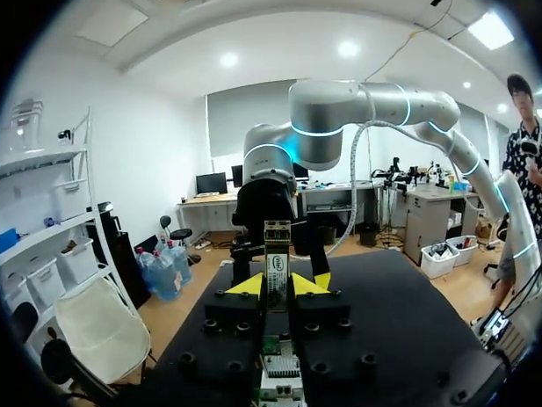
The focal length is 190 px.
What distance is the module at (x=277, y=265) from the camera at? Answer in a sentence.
The module at (x=277, y=265) lies at roughly 0.10 meters from the camera.
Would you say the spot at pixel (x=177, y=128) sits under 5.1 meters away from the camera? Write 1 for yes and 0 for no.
1
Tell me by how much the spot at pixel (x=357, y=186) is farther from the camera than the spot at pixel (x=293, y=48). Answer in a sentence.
The additional distance from the camera to the spot at pixel (x=357, y=186), beyond the spot at pixel (x=293, y=48), is 0.65 meters.
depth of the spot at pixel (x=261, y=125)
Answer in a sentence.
Seen from the camera, the spot at pixel (x=261, y=125) lies at a depth of 0.39 meters.
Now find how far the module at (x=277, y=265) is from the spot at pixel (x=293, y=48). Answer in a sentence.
The vector from the spot at pixel (x=293, y=48) to the module at (x=277, y=265) has a length of 2.47 meters.
